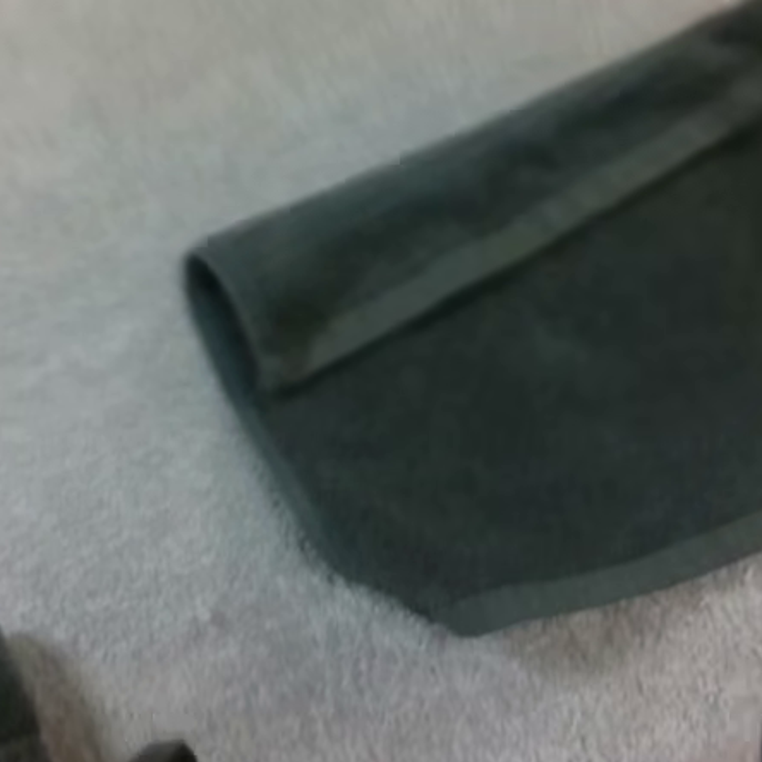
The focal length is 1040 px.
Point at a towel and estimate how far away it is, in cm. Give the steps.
Position in the image: (587, 380)
Opposite edges: (491, 121), (694, 575)
Size in pixels = sqrt((694 - 491)**2 + (575 - 121)**2) = 497 px
Actual size ~ 17.7 cm
Distance from the camera = focal length * actual size / size in pixels = 1040 * 17.7 / 497 = 37.0 cm
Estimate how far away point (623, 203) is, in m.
0.39
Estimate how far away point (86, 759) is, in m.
0.32
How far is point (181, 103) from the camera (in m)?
0.39
